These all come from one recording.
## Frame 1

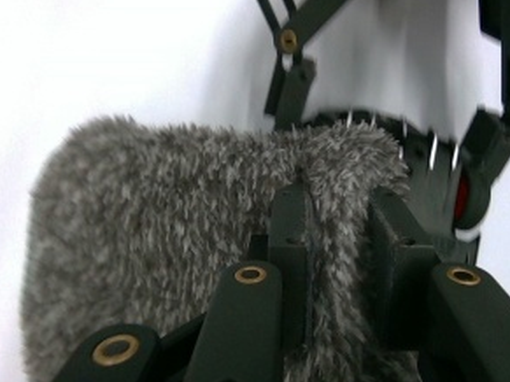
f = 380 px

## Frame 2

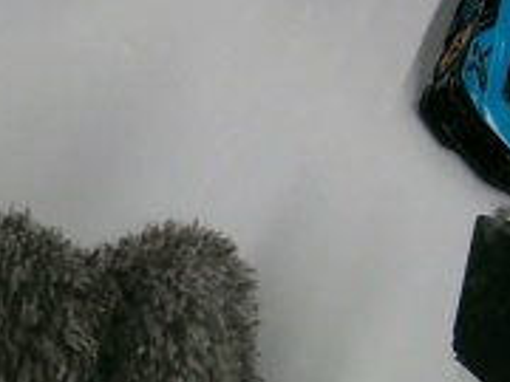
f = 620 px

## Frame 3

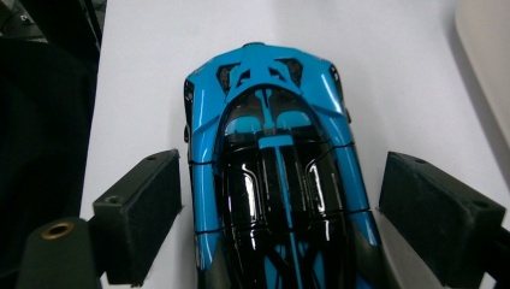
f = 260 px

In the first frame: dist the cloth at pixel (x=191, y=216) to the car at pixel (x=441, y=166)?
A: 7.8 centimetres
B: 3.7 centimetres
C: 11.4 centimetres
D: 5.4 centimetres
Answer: A
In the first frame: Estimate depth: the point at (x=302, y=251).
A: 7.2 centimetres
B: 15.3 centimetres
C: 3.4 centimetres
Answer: A
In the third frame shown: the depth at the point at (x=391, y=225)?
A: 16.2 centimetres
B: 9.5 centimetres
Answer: B
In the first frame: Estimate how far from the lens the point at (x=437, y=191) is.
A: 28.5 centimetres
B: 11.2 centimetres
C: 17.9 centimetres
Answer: B
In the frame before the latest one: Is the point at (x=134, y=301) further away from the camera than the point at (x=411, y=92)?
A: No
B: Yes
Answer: A
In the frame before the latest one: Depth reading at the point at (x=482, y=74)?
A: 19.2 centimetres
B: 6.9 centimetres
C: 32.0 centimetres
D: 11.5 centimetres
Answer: A
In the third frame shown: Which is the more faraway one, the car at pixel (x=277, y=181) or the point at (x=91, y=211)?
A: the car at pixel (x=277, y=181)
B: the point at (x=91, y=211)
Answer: B
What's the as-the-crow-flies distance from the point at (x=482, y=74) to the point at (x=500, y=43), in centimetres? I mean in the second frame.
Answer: 1.1 centimetres.
